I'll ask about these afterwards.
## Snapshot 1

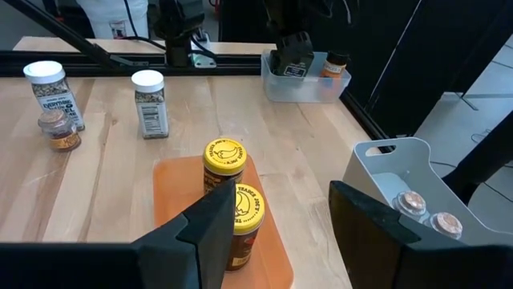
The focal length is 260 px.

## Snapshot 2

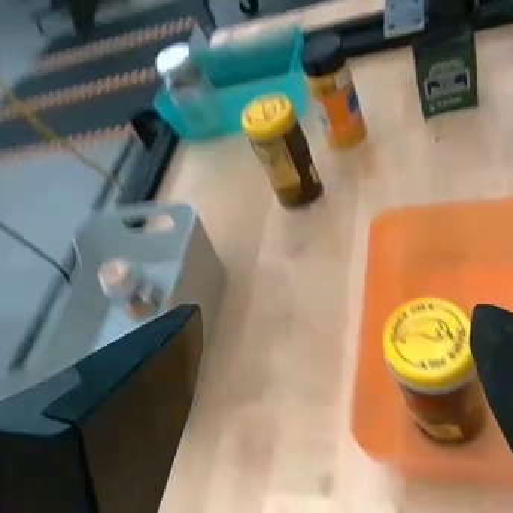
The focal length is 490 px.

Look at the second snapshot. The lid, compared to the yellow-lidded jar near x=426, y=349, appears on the left side in the image.
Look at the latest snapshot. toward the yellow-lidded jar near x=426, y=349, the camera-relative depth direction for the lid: closer
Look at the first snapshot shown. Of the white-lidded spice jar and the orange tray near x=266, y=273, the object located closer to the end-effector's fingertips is the orange tray.
